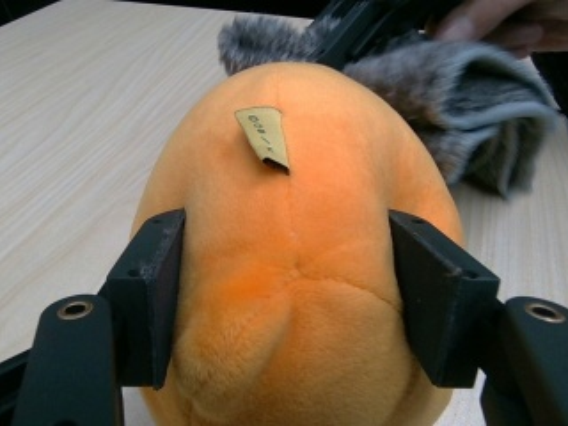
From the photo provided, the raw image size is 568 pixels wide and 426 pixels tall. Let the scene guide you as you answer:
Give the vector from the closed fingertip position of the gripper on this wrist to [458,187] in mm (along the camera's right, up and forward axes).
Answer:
(107, 23, 131)

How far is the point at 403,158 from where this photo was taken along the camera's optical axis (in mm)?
104

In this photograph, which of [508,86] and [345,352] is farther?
[508,86]

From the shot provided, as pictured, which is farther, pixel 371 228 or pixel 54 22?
pixel 54 22

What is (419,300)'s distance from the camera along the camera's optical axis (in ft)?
0.262

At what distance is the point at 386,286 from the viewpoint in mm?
82

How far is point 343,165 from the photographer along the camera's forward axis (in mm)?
87

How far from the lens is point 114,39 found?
1.342 ft

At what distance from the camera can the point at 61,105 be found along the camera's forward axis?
0.310 m

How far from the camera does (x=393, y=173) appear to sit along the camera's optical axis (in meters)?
0.100

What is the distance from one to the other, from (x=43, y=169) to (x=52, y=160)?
0.010m

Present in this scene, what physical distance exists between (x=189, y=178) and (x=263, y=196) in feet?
0.069

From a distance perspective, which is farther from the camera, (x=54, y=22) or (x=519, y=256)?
(x=54, y=22)

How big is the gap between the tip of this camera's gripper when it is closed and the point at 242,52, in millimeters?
86

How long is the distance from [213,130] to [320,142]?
0.026m

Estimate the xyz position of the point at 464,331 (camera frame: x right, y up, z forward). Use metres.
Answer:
(0.032, -0.021, 0.072)

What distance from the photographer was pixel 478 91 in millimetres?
170

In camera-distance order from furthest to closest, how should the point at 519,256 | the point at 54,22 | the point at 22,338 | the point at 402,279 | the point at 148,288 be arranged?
the point at 54,22 → the point at 519,256 → the point at 22,338 → the point at 402,279 → the point at 148,288

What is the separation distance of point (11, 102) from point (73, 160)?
0.405ft

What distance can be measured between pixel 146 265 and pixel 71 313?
1.5 centimetres

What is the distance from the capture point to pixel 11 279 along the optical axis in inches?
7.38

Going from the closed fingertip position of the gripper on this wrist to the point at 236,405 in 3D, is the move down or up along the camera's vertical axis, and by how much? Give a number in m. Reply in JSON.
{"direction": "down", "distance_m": 0.030}

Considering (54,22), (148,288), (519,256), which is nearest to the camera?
(148,288)

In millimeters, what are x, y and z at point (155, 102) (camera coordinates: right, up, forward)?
(-108, 93, 313)

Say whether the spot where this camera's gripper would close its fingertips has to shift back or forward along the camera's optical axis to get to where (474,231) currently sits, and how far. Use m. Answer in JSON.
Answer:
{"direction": "forward", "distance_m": 0.105}

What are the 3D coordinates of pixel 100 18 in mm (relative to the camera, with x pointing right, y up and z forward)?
(-229, 242, 458)
